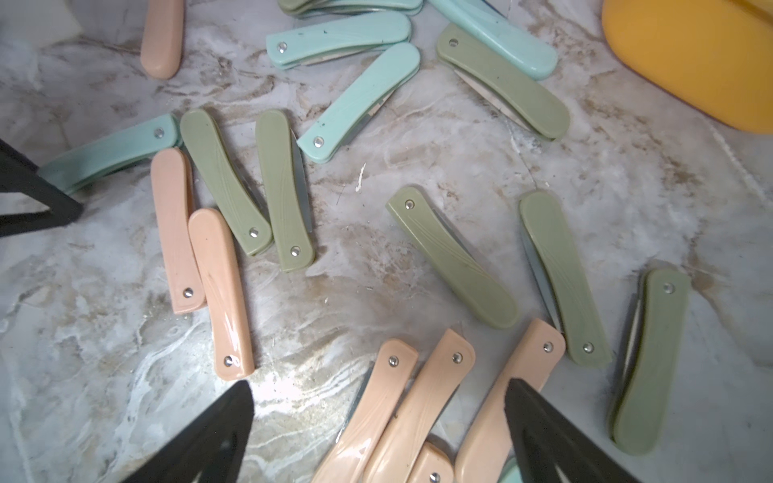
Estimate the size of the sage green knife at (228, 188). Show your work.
Real size ≈ 10.0 cm
Edges: (188, 111), (262, 251)
Size in the image = √((262 - 188)² + (251 - 111)²) = 158 px
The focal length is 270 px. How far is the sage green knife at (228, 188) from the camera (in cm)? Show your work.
Distance = focal length · real size / size in the image = 270 · 10.0 / 158 = 17.1 cm
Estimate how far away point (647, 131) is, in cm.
17.4
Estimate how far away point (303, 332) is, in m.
0.17
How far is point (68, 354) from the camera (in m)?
0.17
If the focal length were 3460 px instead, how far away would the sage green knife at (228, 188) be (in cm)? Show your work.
Distance = focal length · real size / size in the image = 3460 · 10.0 / 158 = 219.0 cm
